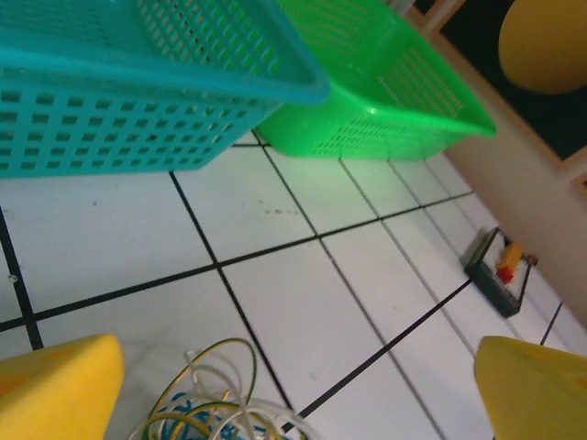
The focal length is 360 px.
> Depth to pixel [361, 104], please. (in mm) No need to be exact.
approx. 256 millimeters
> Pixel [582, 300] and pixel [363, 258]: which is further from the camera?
pixel [582, 300]
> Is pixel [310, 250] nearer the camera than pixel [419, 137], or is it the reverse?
pixel [310, 250]
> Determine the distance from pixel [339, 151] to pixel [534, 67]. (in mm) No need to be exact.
approx. 423 millimeters
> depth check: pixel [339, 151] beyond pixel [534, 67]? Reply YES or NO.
NO
